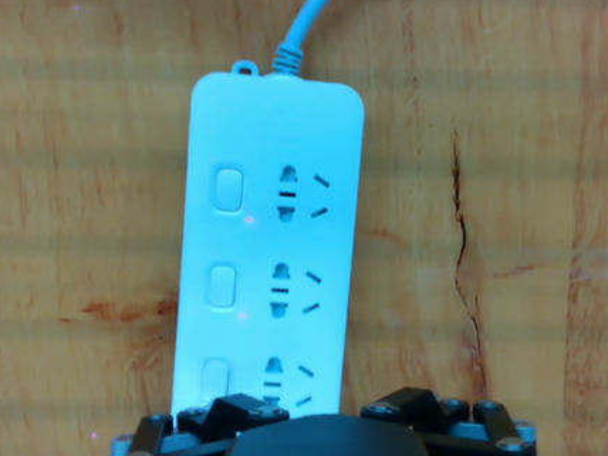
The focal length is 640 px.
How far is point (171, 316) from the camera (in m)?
0.306
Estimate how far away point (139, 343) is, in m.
0.307
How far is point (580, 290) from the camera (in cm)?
31.6
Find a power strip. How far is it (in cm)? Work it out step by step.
Position in the image: (277, 124)
Edge pixels: (183, 235), (353, 248)
Size in the image = √((353 − 183)² + (248 − 235)²) = 170 px
Physical size ≈ 7.4 cm
Depth = focal length × physical size / size in the image = 640 × 7.4 / 170 = 27.9 cm
